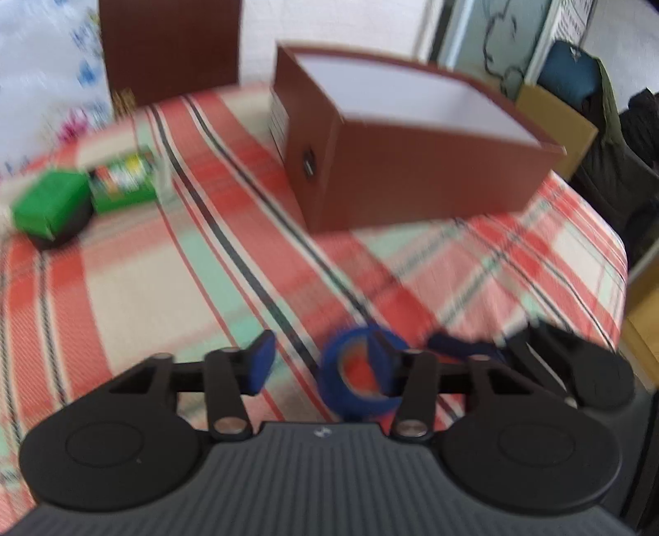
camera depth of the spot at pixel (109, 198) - 209 mm.
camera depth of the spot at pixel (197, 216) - 232 mm.
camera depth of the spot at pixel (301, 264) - 218 mm.
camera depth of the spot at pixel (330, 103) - 161 mm.
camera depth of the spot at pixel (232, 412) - 65 mm.
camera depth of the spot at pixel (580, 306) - 226 mm.
